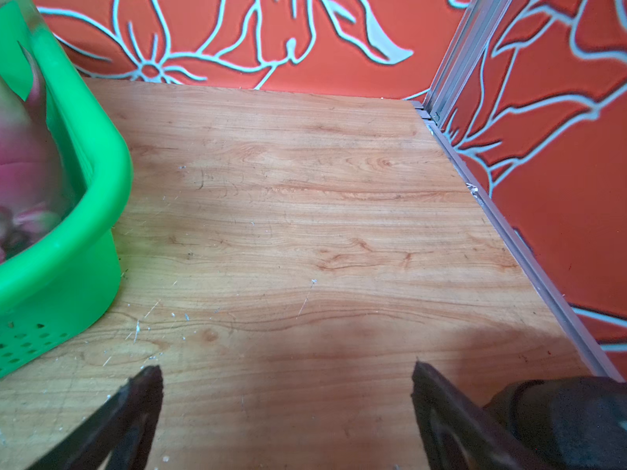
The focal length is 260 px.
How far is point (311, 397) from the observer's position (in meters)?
0.159

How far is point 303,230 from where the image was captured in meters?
0.235

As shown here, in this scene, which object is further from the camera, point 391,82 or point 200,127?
point 391,82

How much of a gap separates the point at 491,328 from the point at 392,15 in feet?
1.283

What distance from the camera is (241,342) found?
170 mm

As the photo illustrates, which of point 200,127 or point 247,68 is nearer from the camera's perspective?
point 200,127

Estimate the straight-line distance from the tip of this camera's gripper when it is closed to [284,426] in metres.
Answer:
0.073

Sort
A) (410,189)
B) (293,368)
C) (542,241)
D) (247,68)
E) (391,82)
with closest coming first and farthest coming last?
1. (293,368)
2. (410,189)
3. (542,241)
4. (247,68)
5. (391,82)

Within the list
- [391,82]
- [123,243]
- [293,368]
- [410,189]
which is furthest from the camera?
[391,82]

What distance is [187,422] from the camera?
140mm

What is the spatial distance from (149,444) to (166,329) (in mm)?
91

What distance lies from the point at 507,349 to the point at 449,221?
114 millimetres

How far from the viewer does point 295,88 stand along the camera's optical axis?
0.428 metres

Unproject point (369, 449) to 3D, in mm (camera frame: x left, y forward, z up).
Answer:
(-29, 150, -109)

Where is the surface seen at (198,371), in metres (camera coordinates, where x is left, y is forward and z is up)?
(0.070, 0.155, -0.077)

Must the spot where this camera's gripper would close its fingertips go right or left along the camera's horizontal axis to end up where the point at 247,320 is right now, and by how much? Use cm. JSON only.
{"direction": "left", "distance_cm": 3.8}

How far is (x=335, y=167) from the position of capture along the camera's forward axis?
0.300m

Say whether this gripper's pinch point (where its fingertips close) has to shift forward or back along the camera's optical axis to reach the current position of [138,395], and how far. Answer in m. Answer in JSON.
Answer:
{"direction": "back", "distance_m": 0.018}

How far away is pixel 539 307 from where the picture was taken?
0.229 metres

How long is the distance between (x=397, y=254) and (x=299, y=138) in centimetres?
17.8

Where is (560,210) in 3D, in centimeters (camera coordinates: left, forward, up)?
(-25.7, 30.4, 2.4)

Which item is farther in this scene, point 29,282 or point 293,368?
point 293,368

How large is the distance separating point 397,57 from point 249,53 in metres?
0.227

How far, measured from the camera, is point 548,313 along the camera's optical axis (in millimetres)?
227

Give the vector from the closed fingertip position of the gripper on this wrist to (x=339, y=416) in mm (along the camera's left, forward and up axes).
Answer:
(-23, 61, -49)

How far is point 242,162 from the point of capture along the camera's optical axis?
27.9 cm

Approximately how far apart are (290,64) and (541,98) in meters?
0.319
